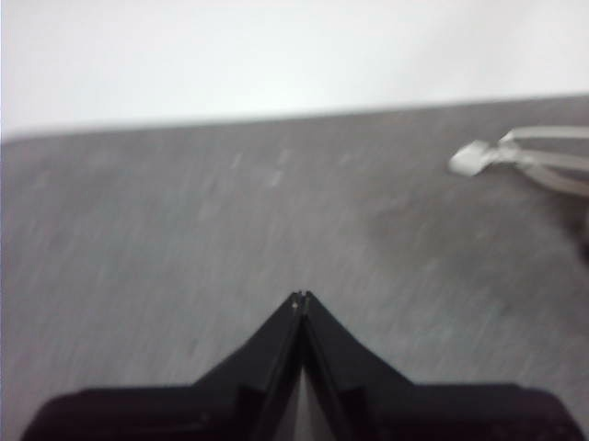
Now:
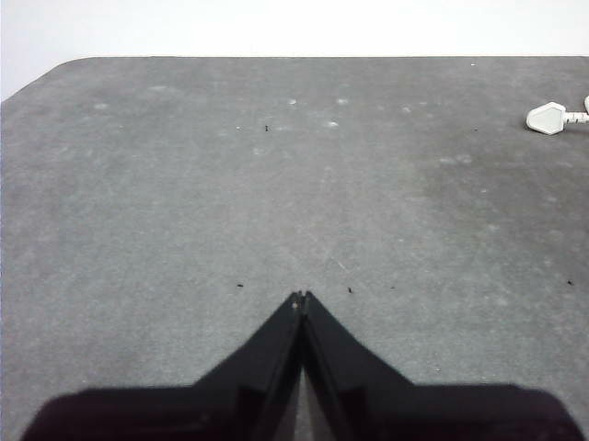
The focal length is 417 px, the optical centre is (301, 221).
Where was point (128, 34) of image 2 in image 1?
[67, 108]
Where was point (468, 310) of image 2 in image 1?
[418, 343]
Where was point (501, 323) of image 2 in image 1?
[448, 352]
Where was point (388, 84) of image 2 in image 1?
[325, 139]
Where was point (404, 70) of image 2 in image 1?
[338, 126]
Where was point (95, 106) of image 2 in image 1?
[33, 182]
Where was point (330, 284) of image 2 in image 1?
hidden
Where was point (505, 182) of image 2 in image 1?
[438, 220]
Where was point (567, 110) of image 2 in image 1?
[484, 153]
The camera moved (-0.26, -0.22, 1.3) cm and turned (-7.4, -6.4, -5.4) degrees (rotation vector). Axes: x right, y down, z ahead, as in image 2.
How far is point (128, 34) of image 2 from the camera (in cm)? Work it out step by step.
Same point in image 1: (67, 108)
Lens distortion: small
Without the rotation = (67, 108) rotated by (7.4, 6.4, 5.4) degrees = (129, 36)
Parallax in y = 36 − 34 = 2 px, too small to triangulate
Depth by eye ≈ 65.2 cm
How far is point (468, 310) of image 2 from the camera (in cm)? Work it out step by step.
Same point in image 1: (418, 343)
Lens distortion: small
Without the rotation = (418, 343) rotated by (7.4, 6.4, 5.4) degrees = (456, 302)
Parallax in x = 456 − 468 = -12 px
Pixels from centre = 456 − 301 = 155 px
Depth = (focal length × move right − pixels from centre × move ahead) / parallax = (417 × (-0.26) − 155 × 1.3) / (-12) = (-108.42 − 201.5) / (-12) = -309.92 / (-12) = 25.8 cm
